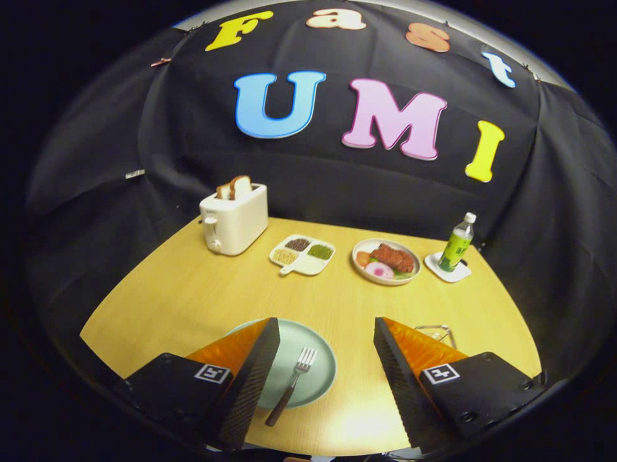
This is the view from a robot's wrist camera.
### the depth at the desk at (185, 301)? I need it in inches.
It's roughly 15.6in from the lens.

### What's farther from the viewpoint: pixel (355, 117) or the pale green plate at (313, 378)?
Pixel (355, 117) is further away.

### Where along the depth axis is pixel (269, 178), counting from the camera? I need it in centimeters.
Looks like 77.3cm.

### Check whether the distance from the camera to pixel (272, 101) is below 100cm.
yes

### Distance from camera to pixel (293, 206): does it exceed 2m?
no

